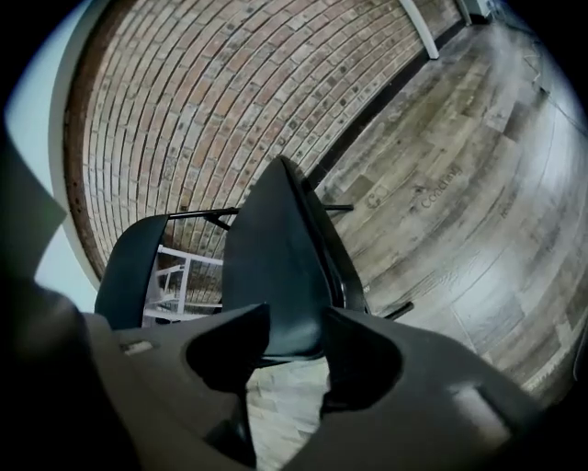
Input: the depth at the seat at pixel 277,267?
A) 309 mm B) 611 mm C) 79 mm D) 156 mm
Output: D)
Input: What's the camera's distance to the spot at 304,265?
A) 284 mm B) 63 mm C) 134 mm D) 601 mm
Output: C)
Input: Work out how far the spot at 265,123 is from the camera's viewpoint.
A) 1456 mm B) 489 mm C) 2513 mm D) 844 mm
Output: B)
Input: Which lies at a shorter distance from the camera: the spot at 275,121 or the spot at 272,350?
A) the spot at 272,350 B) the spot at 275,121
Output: A)
